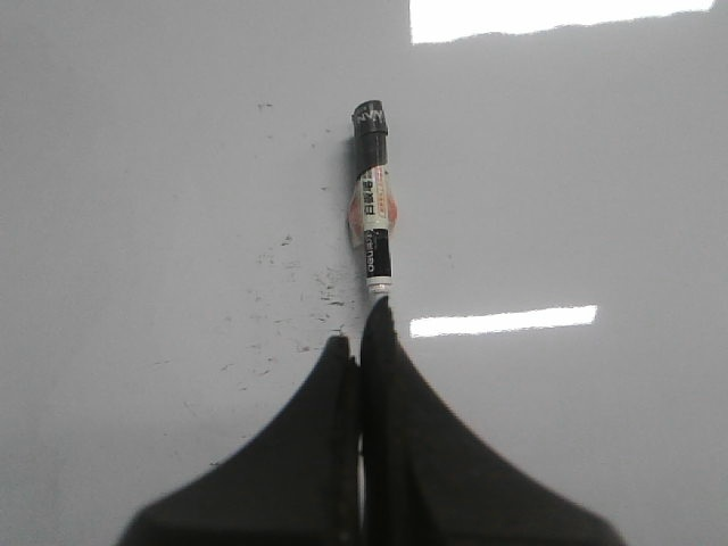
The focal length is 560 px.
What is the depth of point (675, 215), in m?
0.35
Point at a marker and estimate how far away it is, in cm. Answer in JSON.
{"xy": [372, 211], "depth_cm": 32.5}
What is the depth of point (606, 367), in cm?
32.8
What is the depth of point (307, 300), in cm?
34.0
